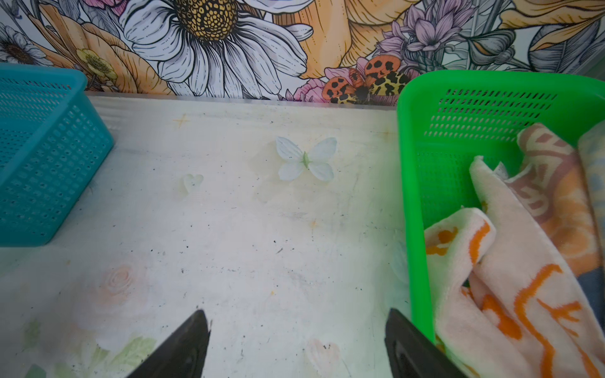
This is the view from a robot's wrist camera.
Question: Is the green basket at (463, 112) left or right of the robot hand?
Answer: right

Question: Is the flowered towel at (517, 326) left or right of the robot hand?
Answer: right

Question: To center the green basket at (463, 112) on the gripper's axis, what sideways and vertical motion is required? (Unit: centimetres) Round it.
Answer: 24 centimetres to the right and 6 centimetres up

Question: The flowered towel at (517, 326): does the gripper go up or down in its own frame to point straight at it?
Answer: down

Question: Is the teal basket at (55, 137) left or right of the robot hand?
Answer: left

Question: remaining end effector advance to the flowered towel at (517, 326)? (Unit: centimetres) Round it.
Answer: 6 centimetres

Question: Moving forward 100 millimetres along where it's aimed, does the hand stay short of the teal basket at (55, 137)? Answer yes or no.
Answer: yes

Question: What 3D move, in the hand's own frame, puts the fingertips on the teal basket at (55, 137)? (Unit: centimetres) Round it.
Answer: 32 centimetres to the left, 3 centimetres up and 23 centimetres forward

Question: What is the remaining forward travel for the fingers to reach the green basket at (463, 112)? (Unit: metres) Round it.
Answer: 0.25 metres

